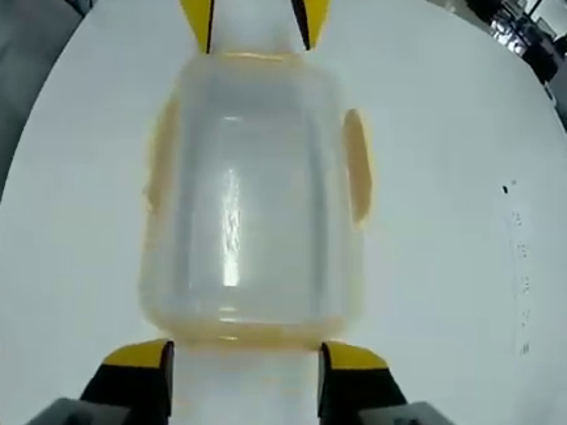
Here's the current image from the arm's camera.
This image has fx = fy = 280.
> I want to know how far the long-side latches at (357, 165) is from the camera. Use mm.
About 243 mm.
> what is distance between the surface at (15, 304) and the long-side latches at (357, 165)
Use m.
Estimated: 0.337 m.
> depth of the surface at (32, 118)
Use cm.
It's roughly 19.8 cm from the lens.
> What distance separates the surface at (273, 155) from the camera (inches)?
That's 9.1 in.
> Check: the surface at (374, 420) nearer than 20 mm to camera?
Nope.
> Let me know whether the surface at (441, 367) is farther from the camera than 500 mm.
Nope.
